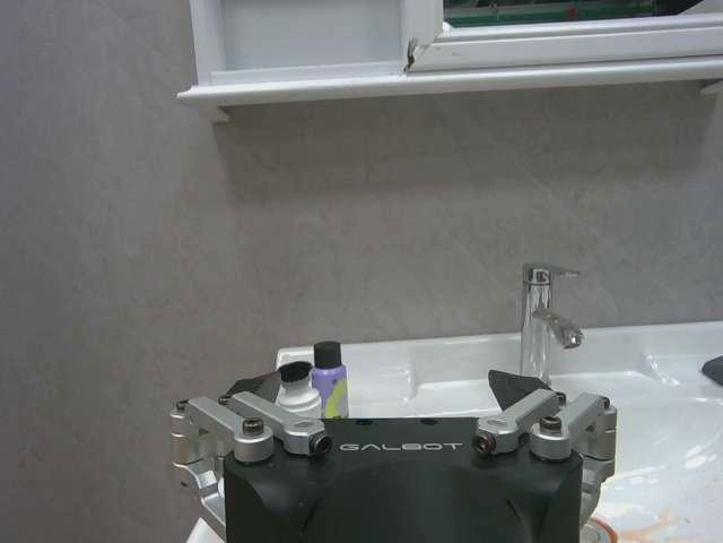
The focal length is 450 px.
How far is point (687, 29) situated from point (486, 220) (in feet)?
1.122

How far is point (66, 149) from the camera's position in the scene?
67.5 cm

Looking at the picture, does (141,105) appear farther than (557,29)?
Yes

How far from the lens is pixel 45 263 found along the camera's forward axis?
698 millimetres

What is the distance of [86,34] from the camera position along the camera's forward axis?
652mm

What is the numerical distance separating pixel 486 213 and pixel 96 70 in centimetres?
63.5

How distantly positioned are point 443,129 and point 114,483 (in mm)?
808

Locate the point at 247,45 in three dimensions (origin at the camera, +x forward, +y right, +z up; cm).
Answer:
(65.3, -17.4, 34.4)

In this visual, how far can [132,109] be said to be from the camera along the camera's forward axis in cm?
66.8

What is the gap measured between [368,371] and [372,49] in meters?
0.490

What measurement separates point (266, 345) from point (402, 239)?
0.282 metres

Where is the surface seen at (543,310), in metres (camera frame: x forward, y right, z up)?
(0.621, 0.253, -0.047)

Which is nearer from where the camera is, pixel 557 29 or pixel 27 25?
pixel 557 29

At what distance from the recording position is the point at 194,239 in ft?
2.289

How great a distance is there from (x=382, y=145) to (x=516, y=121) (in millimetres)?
211

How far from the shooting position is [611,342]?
2.321ft

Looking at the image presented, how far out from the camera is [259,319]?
0.718 metres

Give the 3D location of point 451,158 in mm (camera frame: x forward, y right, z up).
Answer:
(686, 135, 183)

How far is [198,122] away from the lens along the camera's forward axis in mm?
672

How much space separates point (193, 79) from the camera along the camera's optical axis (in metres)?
0.665

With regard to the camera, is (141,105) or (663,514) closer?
(663,514)
